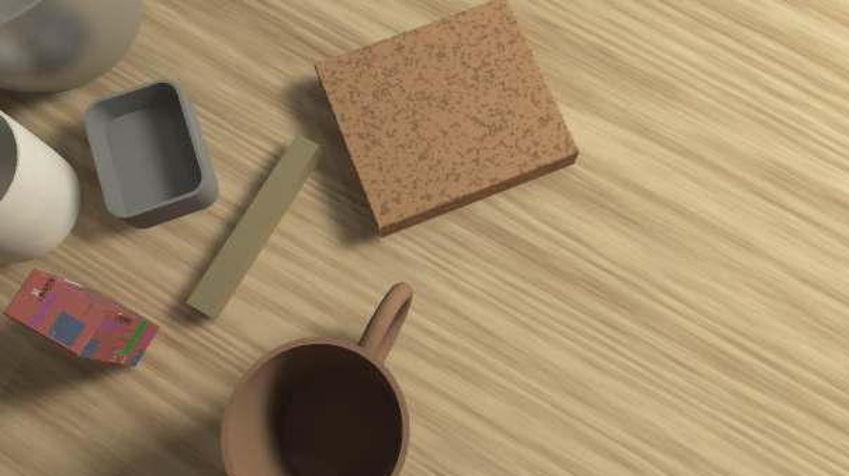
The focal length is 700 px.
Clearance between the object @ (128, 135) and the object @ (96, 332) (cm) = 4.3
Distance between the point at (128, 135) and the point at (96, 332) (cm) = 14.6
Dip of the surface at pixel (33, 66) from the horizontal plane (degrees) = 81
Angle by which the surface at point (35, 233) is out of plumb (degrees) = 2
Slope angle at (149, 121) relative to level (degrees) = 0
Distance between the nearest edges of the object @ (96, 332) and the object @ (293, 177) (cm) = 2.2
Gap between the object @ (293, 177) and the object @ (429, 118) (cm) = 1.5
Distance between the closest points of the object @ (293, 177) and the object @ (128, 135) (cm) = 2.6
